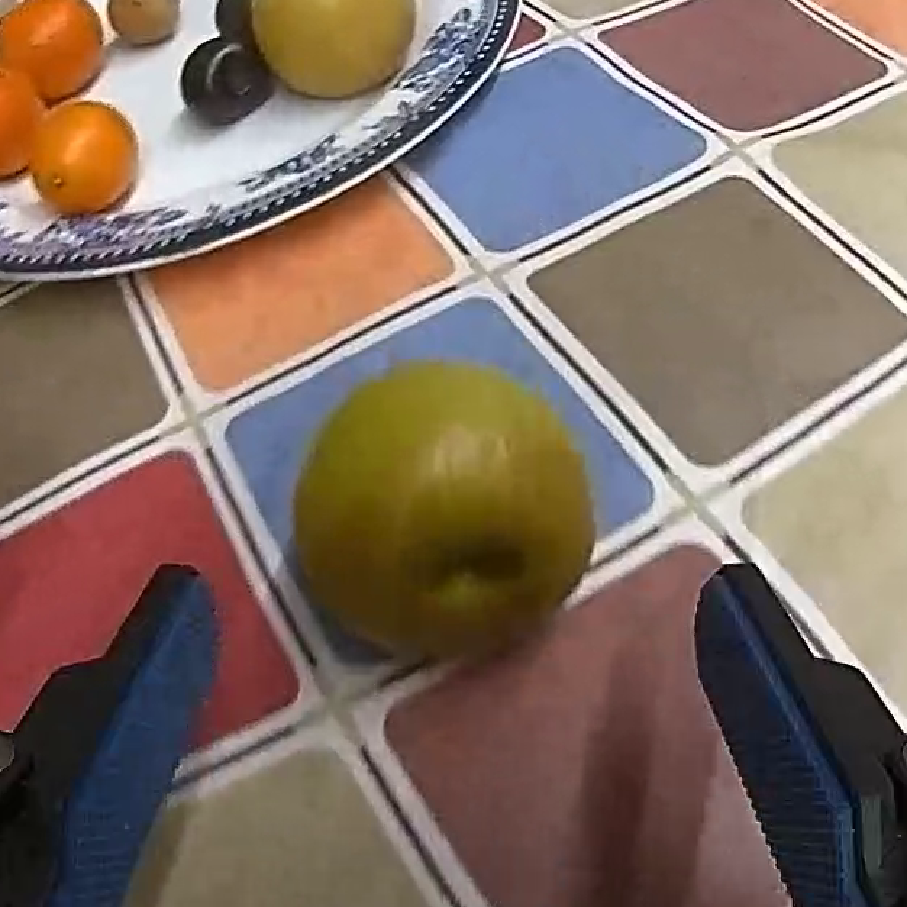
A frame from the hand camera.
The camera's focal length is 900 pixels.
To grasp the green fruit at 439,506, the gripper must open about 47 millimeters.
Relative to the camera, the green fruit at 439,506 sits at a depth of 125 millimeters.
